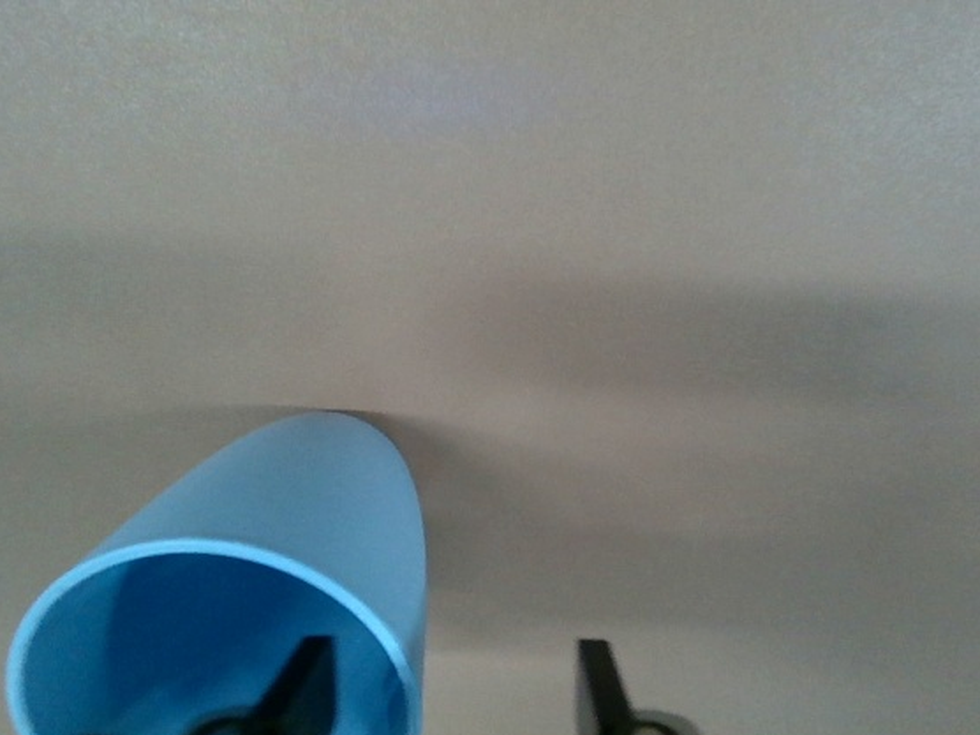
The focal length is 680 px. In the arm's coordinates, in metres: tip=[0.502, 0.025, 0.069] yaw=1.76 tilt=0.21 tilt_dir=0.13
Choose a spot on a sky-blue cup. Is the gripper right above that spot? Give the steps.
Sky-blue cup: pixel (286, 538)
Where the gripper would land: (473, 530)
Error right in the image ~ -0.030 m
Error up in the image ~ 0.047 m
Image right, in the arm's axes = (cos(yaw), sin(yaw)) = (cos(1.76), sin(1.76)) = (-0.188, 0.982)
Image up, in the arm's axes = (-sin(yaw), cos(yaw)) = (-0.982, -0.188)
Move = error right * image right + error up * image up = -0.030 * (-0.188, 0.982) + 0.047 * (-0.982, -0.188) = (-0.041, -0.038) m
Goal = tip + move = (0.502, 0.025) + (-0.041, -0.038) = (0.461, -0.013) m
Distance to move = sqrt((-0.041)**2 + (-0.038)**2) = 0.056 m
Lined up (within 0.02 m)? 0.056 >= 0.02, so no
